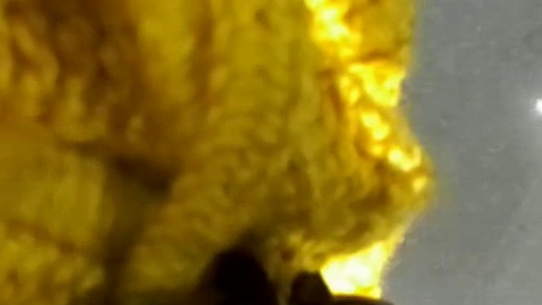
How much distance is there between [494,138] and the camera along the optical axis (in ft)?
0.75

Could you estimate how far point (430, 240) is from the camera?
22.7 cm

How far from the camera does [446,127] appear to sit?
0.712 feet

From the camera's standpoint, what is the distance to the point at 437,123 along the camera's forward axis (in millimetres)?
215

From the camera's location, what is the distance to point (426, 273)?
23.0 cm

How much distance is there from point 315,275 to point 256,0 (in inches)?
2.09

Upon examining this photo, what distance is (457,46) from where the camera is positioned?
8.28 inches

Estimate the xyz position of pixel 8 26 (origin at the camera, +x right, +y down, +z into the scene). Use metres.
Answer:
(-0.046, -0.022, 0.131)

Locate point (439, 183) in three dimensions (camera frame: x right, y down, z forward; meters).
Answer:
(0.044, 0.009, 0.222)

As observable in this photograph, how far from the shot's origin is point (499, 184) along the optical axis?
23.4 centimetres

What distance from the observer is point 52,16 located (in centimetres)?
13.6

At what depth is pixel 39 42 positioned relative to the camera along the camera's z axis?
134mm

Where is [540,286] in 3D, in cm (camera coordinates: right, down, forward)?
(8.2, 4.2, 25.8)

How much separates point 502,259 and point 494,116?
4.7 cm
